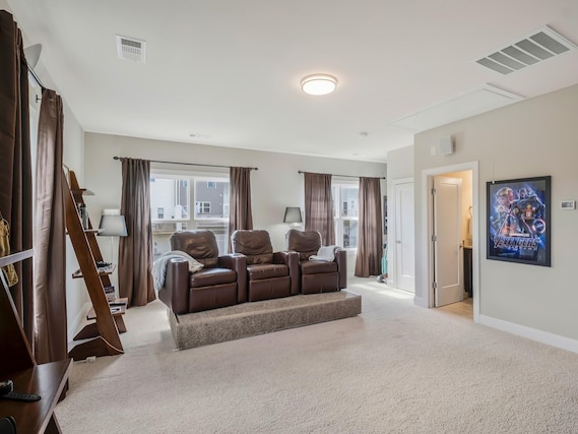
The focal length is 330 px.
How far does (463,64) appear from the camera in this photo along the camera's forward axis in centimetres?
268

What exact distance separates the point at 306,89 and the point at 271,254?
8.08ft

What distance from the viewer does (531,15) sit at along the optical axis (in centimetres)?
202

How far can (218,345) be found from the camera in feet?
11.1

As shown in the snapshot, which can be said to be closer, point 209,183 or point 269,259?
point 269,259

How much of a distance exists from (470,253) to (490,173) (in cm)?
188

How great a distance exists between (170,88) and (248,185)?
267 centimetres

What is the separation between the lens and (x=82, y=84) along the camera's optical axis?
320 cm

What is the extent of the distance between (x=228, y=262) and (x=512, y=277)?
3332 millimetres

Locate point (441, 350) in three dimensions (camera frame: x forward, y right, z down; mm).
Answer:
(3127, 1485, 1294)

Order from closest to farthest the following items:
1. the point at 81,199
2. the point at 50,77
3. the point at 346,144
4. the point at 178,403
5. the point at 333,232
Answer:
the point at 178,403 < the point at 50,77 < the point at 81,199 < the point at 346,144 < the point at 333,232

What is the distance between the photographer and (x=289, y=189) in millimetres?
6395

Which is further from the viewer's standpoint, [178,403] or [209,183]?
[209,183]

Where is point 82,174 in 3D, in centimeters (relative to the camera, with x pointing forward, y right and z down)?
(481, -294, -61)

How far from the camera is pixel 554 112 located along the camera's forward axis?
10.4 ft

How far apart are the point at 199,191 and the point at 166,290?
2324 millimetres

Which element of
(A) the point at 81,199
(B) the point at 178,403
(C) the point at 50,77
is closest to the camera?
(B) the point at 178,403

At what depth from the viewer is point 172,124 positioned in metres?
4.47

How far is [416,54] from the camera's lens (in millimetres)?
2528

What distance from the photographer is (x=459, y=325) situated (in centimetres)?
381

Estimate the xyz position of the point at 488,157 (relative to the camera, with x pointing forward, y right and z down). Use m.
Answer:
(3.76, 2.35, -0.71)

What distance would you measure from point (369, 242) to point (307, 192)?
1778 mm

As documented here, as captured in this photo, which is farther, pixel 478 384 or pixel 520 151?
pixel 520 151
